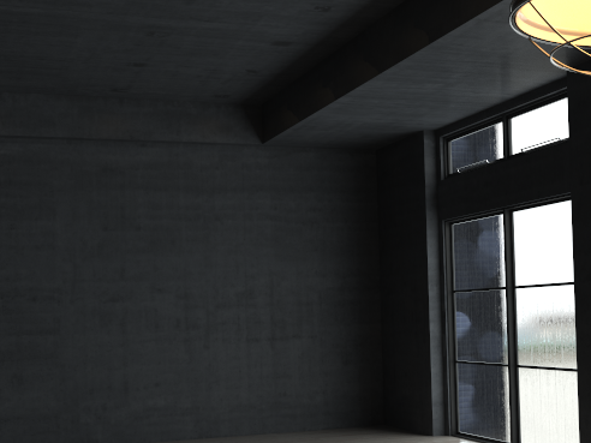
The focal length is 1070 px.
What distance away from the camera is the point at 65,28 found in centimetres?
1050

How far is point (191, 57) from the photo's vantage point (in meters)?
11.6

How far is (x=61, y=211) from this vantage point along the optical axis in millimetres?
13561

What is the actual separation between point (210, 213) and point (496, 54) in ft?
18.5

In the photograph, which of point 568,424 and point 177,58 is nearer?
point 568,424

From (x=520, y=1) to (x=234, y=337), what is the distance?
12.1 meters

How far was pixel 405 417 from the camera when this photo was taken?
13.8 metres

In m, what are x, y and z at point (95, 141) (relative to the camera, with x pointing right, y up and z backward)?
(-2.48, 0.99, -13.76)

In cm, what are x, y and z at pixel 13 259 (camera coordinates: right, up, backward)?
(-339, -48, -1334)

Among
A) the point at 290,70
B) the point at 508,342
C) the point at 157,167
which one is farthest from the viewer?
the point at 157,167

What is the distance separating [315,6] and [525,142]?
297 centimetres

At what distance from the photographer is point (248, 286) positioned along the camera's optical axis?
14.1 metres

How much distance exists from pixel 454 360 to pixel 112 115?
5234 mm

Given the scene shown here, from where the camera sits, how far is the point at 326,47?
11.3 meters

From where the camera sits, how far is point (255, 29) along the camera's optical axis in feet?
34.6

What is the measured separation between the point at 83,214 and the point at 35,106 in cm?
141

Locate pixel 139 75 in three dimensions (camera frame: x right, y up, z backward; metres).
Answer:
(-1.74, 1.65, -12.47)

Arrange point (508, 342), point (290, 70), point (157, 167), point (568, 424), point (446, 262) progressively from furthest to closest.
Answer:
point (157, 167) → point (446, 262) → point (290, 70) → point (508, 342) → point (568, 424)

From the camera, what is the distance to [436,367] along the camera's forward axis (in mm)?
13048

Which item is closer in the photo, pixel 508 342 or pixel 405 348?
pixel 508 342

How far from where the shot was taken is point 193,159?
14.1m

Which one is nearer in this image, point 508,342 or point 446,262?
point 508,342

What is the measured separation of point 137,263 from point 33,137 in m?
1.97
